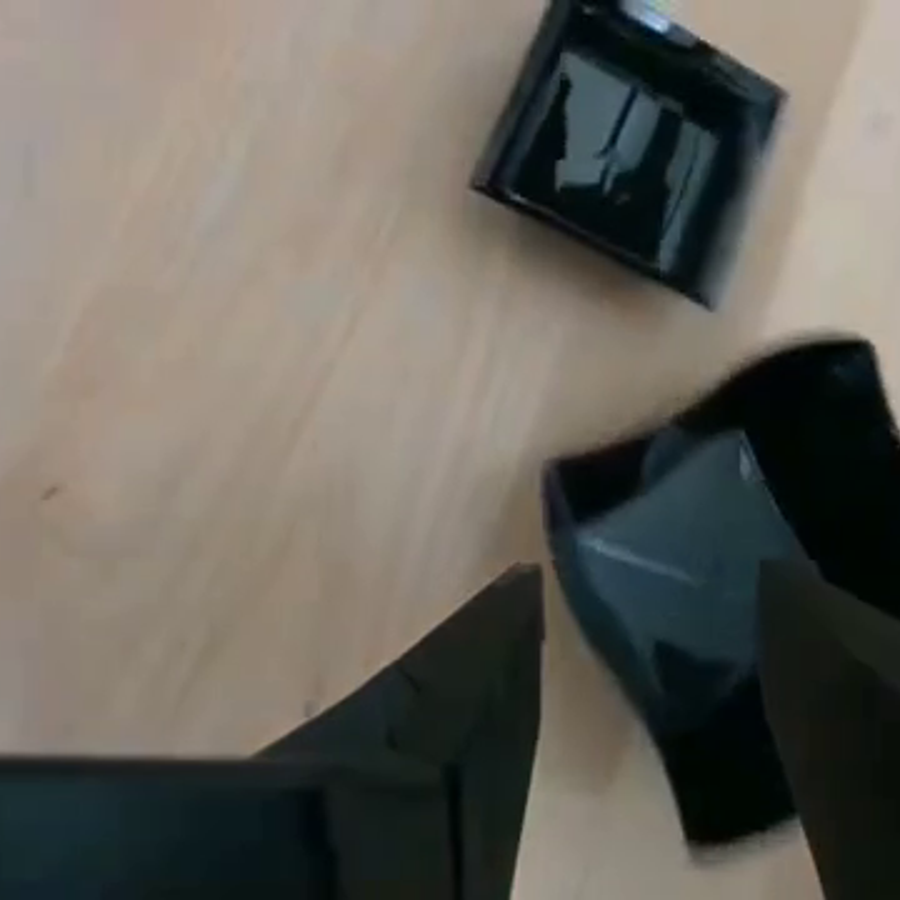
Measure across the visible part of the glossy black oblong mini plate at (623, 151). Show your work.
Physical span ≈ 6.1 cm
Edge pixels: (515, 86), (748, 190)
Span in pixels = √((748 − 515)² + (190 − 86)²) = 255 px
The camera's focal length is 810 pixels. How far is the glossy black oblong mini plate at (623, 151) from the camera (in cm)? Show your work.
Depth = focal length × physical span / span in pixels = 810 × 6.1 / 255 = 19.4 cm
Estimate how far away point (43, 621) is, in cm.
15.0
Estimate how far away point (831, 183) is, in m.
0.22
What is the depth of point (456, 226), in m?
0.18
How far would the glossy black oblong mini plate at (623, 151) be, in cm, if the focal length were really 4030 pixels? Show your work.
Depth = focal length × physical span / span in pixels = 4030 × 6.1 / 255 = 96.4 cm
